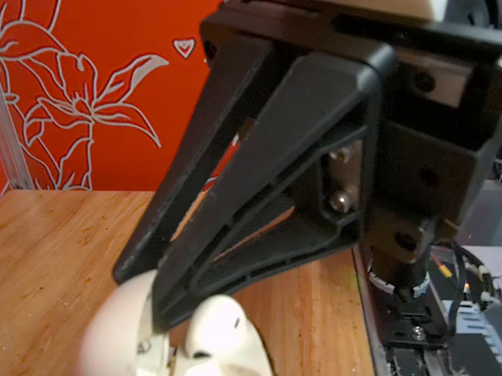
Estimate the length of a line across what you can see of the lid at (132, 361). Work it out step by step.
Real size ≈ 1.8 cm
Edges: (78, 358), (167, 364)
Apparent size = √((167 - 78)² + (364 - 358)²) = 89 px
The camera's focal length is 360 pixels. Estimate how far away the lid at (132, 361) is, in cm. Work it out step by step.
Depth = focal length × real size / apparent size = 360 × 1.8 / 89 = 7.3 cm
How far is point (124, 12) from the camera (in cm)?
68.8
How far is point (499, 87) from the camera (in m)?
0.087
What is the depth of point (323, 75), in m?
0.094
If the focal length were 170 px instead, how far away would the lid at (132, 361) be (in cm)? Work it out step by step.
Depth = focal length × real size / apparent size = 170 × 1.8 / 89 = 3.4 cm
